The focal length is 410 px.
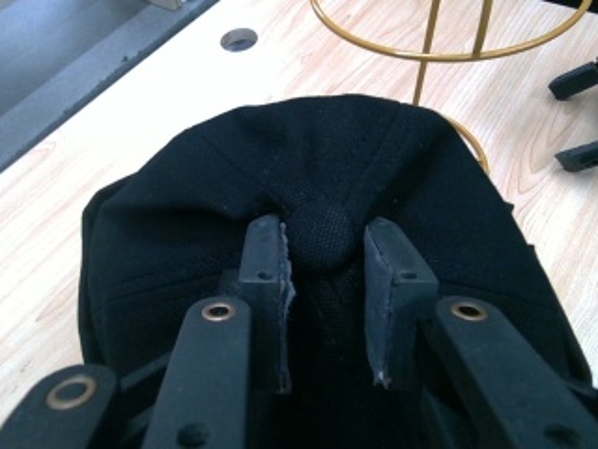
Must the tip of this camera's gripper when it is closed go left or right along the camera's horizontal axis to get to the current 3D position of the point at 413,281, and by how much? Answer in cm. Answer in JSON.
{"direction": "right", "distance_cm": 1.8}

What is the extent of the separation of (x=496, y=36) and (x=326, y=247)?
500 mm

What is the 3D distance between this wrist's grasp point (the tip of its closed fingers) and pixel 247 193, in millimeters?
30

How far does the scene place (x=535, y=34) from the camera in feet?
1.598

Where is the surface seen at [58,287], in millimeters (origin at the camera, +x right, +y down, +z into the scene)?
(-220, 57, 358)

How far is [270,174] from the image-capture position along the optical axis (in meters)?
0.135

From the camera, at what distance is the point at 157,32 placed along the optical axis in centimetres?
155.0

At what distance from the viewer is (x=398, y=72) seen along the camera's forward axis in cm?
46.7

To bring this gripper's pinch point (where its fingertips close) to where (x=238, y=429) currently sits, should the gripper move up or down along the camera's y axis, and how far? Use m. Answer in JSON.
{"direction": "down", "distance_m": 0.017}

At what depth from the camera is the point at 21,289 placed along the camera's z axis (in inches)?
14.15

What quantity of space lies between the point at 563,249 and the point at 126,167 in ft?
1.378

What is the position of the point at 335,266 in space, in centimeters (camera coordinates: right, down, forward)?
(0.9, 1.1, 10.8)

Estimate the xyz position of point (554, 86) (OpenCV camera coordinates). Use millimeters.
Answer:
(254, -137, 416)

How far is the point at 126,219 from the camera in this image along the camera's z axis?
142 mm

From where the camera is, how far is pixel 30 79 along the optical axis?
146.3 centimetres

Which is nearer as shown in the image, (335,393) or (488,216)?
(335,393)

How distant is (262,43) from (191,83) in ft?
0.348

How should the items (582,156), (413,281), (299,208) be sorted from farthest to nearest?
(582,156) > (299,208) > (413,281)

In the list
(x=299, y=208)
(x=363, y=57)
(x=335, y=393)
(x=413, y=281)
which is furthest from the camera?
(x=363, y=57)

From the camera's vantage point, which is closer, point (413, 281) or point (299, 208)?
point (413, 281)

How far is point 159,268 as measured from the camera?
0.122 metres

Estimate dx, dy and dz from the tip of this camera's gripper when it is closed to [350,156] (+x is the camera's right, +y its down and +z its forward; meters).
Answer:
(0.013, -0.031, 0.024)

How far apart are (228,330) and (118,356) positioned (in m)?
0.064

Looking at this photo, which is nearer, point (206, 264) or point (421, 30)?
point (206, 264)

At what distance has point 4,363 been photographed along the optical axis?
32.6cm

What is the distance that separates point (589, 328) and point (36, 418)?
0.366 meters

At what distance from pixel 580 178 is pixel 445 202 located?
318mm
